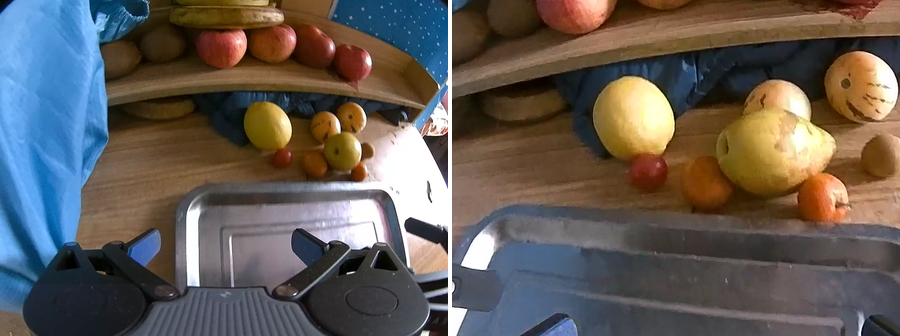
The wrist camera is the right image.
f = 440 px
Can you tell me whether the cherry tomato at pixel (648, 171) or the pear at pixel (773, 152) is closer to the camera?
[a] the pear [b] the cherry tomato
a

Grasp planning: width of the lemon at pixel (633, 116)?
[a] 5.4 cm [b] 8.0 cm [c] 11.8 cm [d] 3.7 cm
a

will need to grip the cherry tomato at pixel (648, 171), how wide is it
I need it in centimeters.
2.6 cm.

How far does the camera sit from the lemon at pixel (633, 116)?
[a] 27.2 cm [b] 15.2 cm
a

